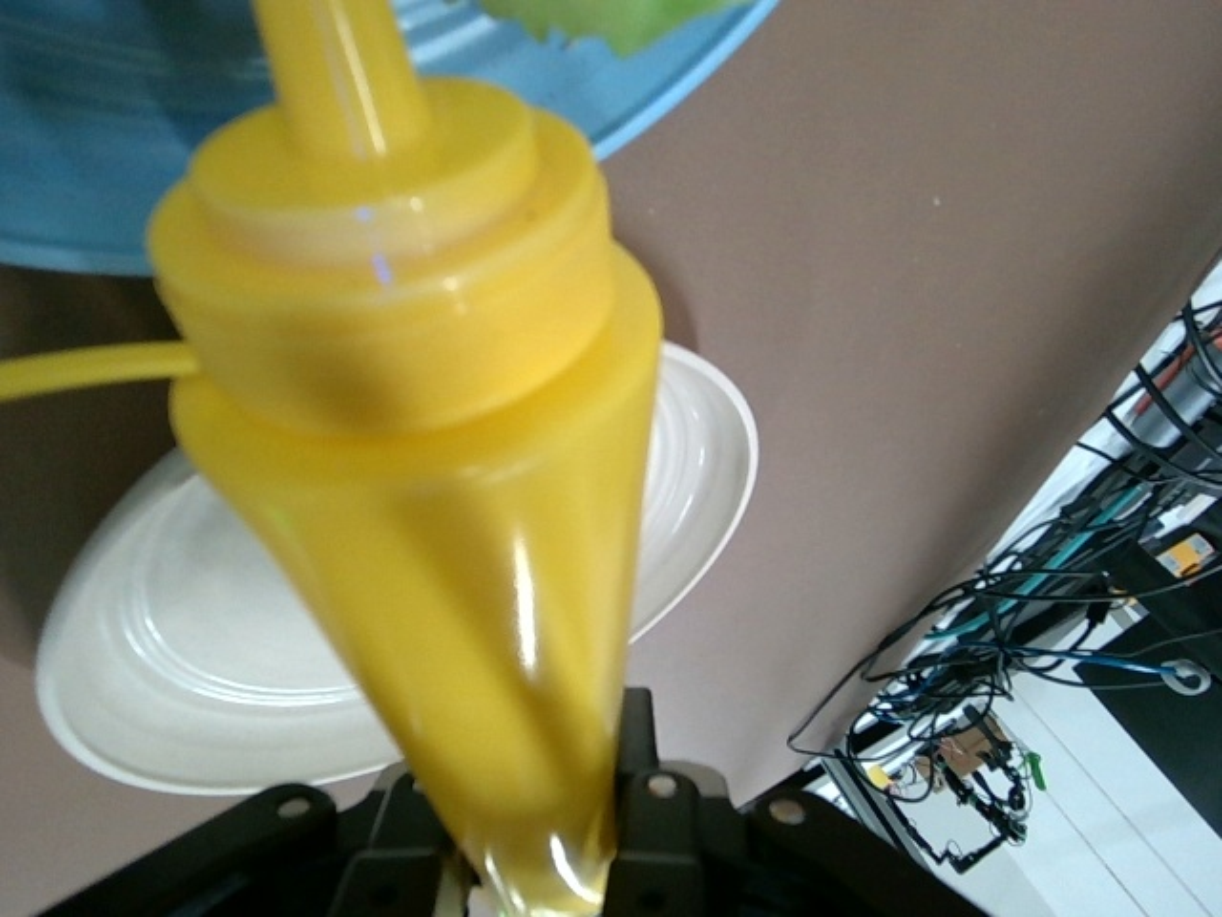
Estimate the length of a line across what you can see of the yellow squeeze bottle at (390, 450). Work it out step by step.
Real size ≈ 5.3 cm
Endpoints: (176, 431), (642, 474)
Apparent size = sqrt((642 - 176)^2 + (474 - 431)^2) = 468 px
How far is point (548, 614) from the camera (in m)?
0.09
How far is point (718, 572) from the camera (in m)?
0.35
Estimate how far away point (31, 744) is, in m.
0.21
